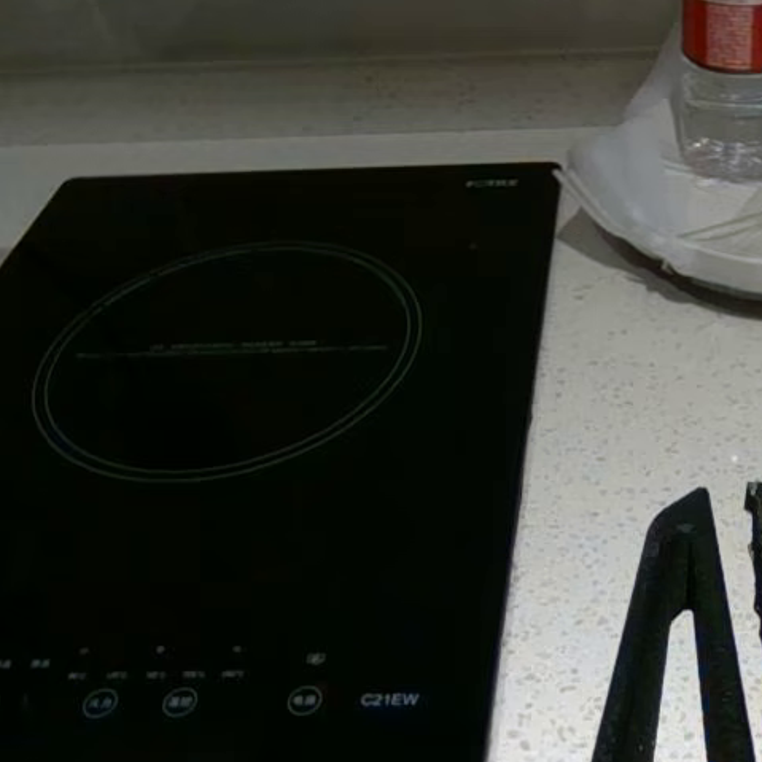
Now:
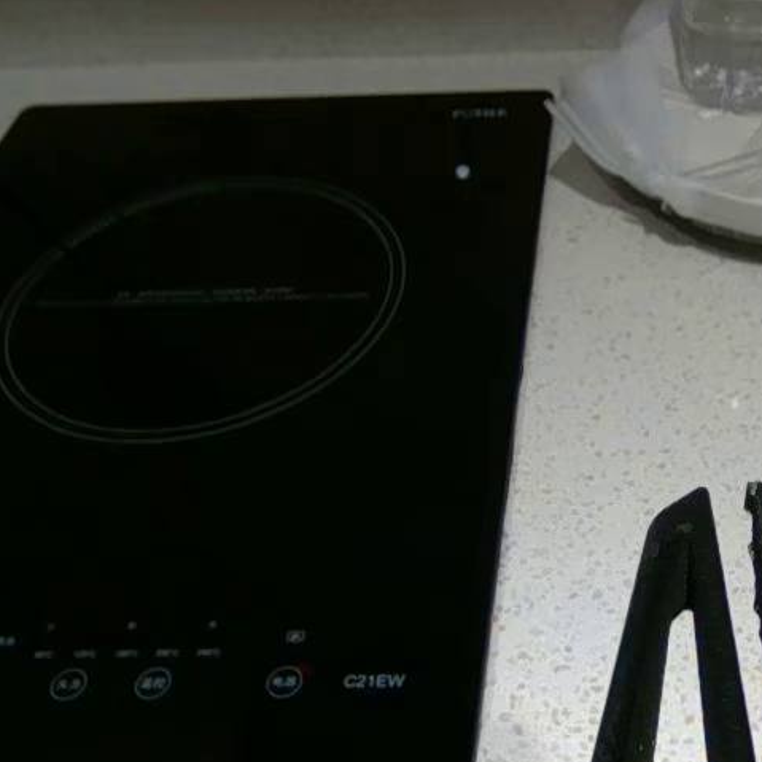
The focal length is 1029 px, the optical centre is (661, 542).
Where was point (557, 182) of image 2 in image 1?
[565, 245]
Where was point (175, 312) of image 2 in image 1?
[205, 363]
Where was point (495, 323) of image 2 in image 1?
[506, 373]
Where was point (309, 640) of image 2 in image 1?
[329, 662]
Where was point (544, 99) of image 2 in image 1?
[553, 169]
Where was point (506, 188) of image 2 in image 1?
[517, 250]
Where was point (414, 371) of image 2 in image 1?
[429, 416]
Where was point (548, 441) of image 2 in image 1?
[555, 480]
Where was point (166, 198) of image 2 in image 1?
[197, 260]
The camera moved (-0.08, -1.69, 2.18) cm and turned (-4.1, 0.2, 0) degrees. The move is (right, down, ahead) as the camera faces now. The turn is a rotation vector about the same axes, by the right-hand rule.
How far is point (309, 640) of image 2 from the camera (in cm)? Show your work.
Match in image 1: (329, 662)
Lens distortion: small
Without the rotation = (329, 662) rotated by (4.1, -0.2, 0) degrees = (327, 588)
Disparity in y = 588 − 640 = -52 px
Pixels from centre = 588 − 542 = 46 px
Depth = (focal length × move down − pixels from centre × move ahead) / disparity = (1029 × (-1.69) − 46 × 2.18) / (-52) = (-1739.01 − 100.28) / (-52) = -1839.29 / (-52) = 35.4 cm
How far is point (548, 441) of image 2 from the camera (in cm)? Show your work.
Match in image 1: (555, 480)
Lens distortion: small
Without the rotation = (555, 480) rotated by (4.1, -0.2, 0) degrees = (551, 406)
Disparity in y = 406 − 441 = -35 px
Pixels from centre = 406 − 542 = -136 px
Depth = (focal length × move down − pixels from centre × move ahead) / disparity = (1029 × (-1.69) − (-136) × 2.18) / (-35) = (-1739.01 − (-296.48)) / (-35) = -1442.53 / (-35) = 41.2 cm
